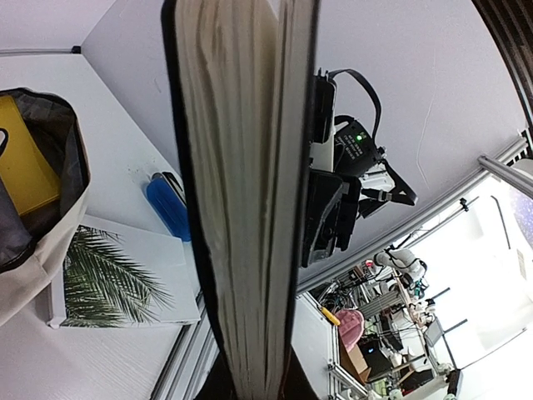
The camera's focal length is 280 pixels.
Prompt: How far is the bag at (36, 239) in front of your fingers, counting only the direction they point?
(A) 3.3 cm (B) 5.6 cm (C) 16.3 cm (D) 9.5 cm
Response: C

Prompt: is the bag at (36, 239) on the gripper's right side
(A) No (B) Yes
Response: A

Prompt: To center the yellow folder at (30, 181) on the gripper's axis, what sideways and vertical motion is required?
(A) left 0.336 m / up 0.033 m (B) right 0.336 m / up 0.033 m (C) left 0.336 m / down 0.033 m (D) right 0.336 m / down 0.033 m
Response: C

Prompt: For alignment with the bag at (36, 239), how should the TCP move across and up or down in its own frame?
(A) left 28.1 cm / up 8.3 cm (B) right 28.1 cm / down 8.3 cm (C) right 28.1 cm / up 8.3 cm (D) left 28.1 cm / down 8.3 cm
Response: D

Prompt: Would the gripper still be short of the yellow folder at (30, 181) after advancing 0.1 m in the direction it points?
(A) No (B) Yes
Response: B

